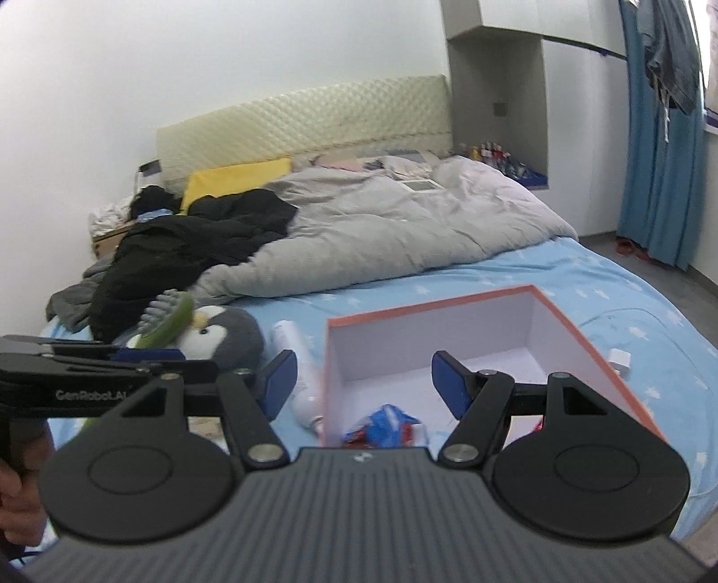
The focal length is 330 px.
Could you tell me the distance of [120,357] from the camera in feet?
0.557

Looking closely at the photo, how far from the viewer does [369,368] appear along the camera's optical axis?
479 millimetres

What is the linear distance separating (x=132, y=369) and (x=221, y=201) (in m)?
1.049

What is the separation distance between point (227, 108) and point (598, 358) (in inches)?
79.81

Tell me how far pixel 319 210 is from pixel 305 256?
331mm

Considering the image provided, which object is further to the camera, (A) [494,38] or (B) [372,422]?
(A) [494,38]

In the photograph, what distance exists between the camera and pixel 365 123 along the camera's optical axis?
176.2 cm

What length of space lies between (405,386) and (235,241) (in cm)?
52.5

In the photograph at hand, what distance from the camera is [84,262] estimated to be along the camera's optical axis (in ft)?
4.733

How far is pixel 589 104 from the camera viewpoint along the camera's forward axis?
54.33 inches

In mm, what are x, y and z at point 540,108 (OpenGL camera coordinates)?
(947, 916, -1450)

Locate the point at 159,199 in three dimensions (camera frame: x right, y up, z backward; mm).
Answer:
(-1227, 464, -1673)

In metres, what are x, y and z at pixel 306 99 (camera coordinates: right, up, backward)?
(-0.337, 1.010, -1.681)

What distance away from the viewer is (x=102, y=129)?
5.023 feet

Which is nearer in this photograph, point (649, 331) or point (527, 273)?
point (649, 331)

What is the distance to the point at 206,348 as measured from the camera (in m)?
0.457

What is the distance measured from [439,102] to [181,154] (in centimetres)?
158.8

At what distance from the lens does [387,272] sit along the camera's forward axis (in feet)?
2.298

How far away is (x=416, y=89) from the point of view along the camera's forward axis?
1.700 metres

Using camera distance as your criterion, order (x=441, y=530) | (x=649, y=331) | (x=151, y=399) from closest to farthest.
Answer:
(x=441, y=530), (x=151, y=399), (x=649, y=331)

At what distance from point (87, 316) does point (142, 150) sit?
151.9 cm

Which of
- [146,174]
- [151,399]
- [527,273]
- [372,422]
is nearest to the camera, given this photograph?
[151,399]

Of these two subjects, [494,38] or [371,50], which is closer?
[494,38]
